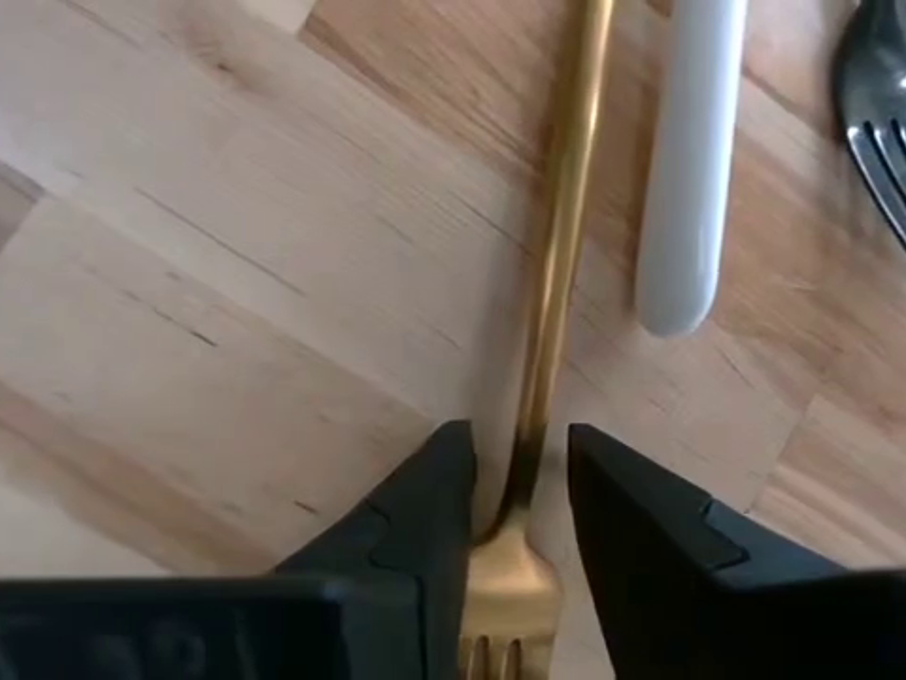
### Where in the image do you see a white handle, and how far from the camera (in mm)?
<684, 172>, 103 millimeters

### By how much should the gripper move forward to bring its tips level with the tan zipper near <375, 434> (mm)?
I can't find the tan zipper in this picture.

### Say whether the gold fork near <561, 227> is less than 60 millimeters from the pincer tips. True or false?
true

